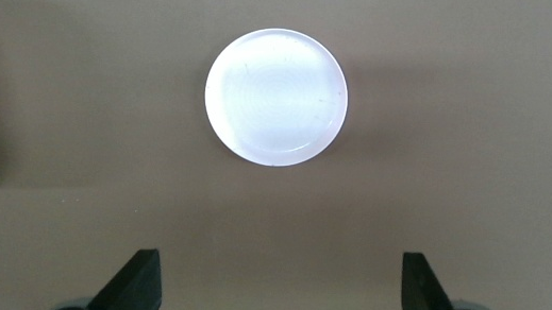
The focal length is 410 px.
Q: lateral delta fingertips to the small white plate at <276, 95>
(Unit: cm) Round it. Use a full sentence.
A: Lining my fingers up with the small white plate at <276, 95> takes a sideways move of 4 centimeters left.
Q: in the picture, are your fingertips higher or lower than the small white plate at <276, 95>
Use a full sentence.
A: The fingertips are lower in the picture.
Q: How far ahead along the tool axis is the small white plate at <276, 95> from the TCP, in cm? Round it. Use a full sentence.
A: For the fingertips to be even with the small white plate at <276, 95>, the arm must advance 40 centimeters.
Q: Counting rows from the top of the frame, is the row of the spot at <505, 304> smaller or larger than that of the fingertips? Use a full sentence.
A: The row number is larger for the spot at <505, 304>.
